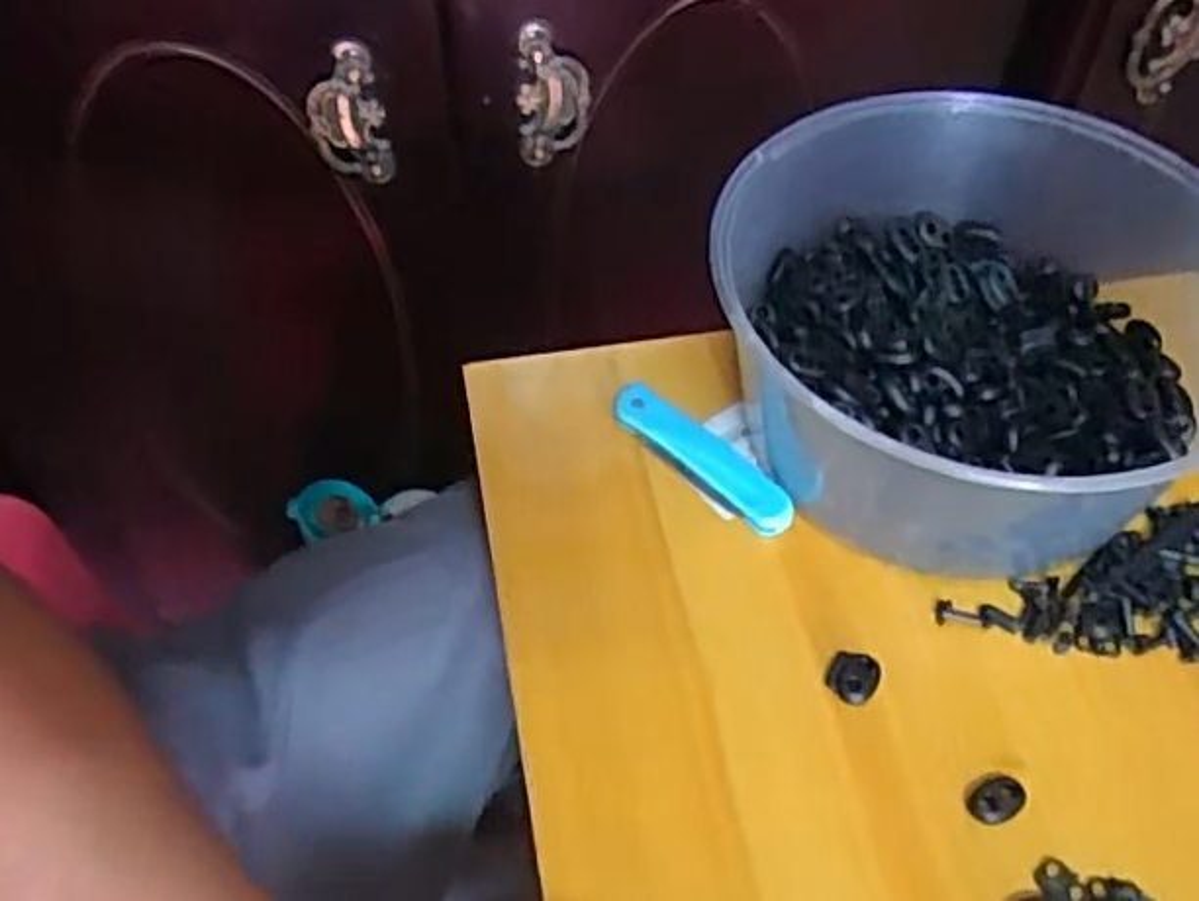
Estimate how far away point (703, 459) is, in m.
0.502
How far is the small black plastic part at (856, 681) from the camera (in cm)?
44.6
